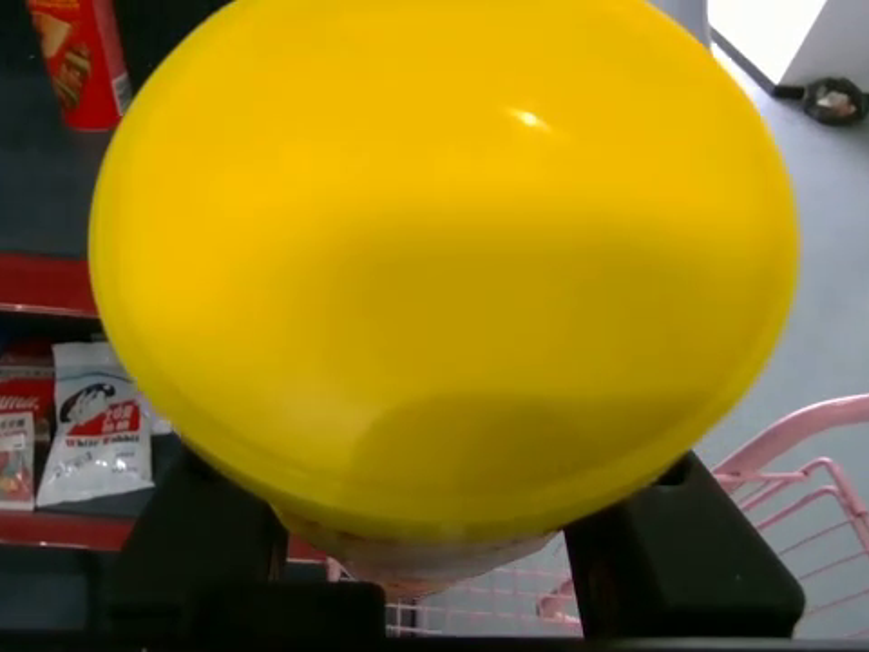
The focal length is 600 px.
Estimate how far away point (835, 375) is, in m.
1.715
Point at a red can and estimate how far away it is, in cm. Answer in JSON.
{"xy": [89, 57], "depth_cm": 48.4}
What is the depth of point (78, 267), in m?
0.397
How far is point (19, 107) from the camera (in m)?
0.559
